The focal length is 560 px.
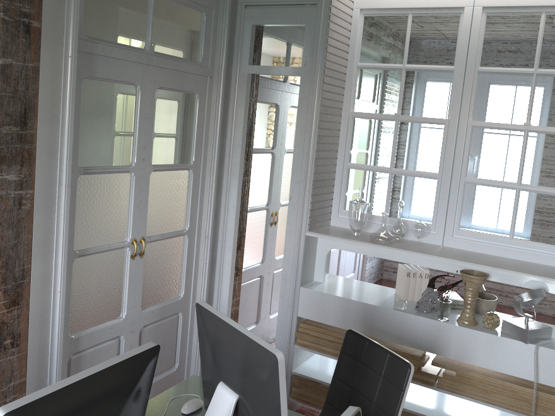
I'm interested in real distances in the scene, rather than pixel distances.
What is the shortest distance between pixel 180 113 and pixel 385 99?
49.6 inches

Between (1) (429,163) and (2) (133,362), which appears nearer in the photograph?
(2) (133,362)

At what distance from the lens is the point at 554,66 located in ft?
9.78

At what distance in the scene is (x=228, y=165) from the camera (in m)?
3.61

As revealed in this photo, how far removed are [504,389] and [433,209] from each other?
3.46ft

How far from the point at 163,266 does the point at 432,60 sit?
2027 millimetres

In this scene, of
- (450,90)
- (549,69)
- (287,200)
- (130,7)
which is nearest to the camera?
(130,7)

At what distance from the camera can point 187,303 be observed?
3.61m

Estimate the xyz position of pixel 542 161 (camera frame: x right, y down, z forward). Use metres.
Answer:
(1.46, -0.25, 3.06)

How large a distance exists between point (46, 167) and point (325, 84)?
1638 mm

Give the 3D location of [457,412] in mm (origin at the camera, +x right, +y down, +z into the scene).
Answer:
(1021, 1159, 3209)

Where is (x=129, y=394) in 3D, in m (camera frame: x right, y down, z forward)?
(-0.38, 0.48, 1.47)

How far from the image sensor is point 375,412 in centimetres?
240

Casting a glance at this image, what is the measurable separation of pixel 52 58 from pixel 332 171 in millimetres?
1832

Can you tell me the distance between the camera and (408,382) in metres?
2.29

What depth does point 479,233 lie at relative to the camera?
10.6 feet

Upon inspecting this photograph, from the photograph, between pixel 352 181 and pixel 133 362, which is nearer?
pixel 133 362

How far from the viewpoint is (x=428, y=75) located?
331 centimetres

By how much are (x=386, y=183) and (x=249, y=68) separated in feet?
3.69

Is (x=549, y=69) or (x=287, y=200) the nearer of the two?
(x=549, y=69)

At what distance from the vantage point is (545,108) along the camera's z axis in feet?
9.91

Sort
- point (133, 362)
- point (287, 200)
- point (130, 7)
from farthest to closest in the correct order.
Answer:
point (287, 200)
point (130, 7)
point (133, 362)

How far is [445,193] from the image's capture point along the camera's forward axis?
130 inches
